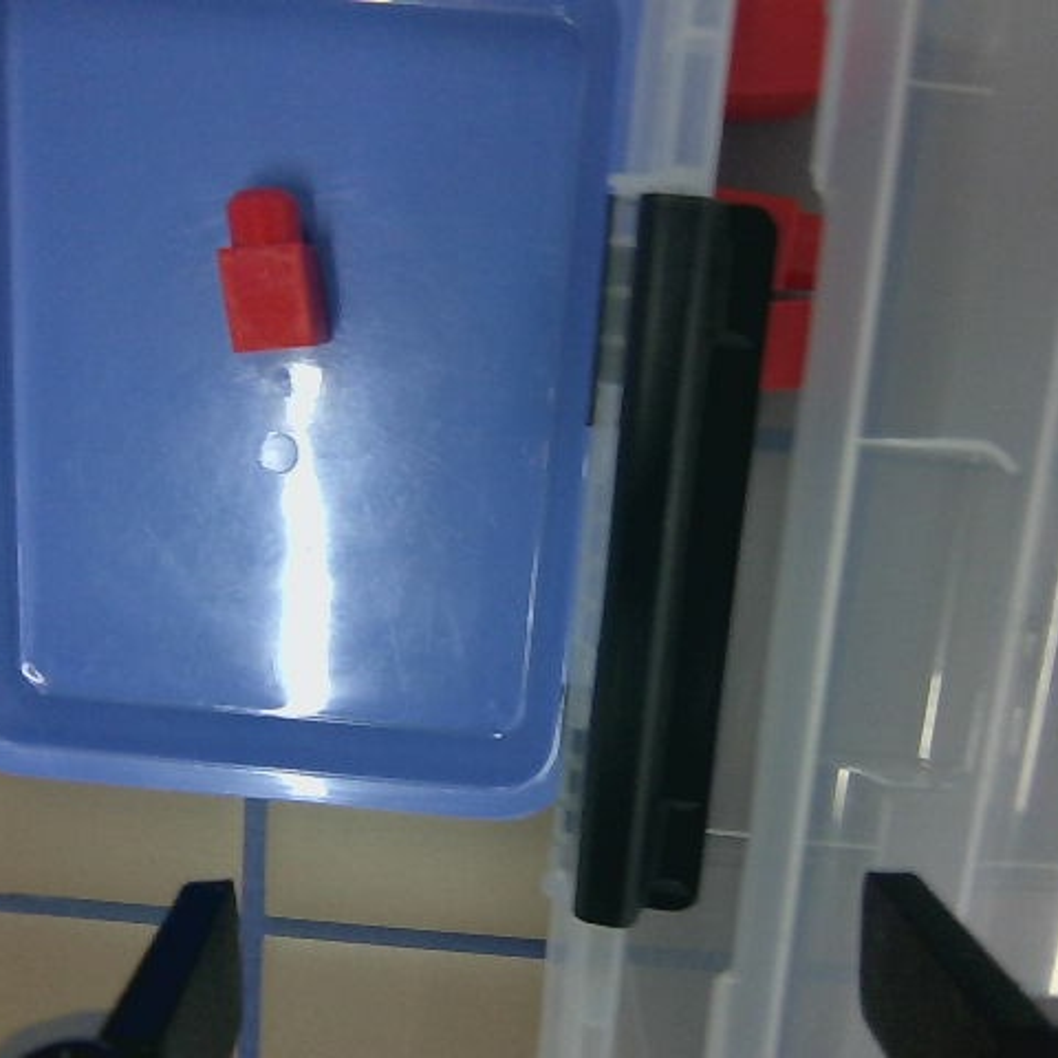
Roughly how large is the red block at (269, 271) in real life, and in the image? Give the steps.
True size ≈ 5.8 cm
Endpoints: (257, 188), (280, 347)
Apparent size = √((280 - 257)² + (347 - 188)²) = 161 px
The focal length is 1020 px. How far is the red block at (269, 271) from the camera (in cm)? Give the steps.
Depth = focal length · true size / apparent size = 1020 · 5.8 / 161 = 36.7 cm
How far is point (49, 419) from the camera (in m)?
0.411
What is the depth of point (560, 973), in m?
0.278
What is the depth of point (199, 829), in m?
0.451
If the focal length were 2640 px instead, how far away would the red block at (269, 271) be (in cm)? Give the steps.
Depth = focal length · true size / apparent size = 2640 · 5.8 / 161 = 95.1 cm
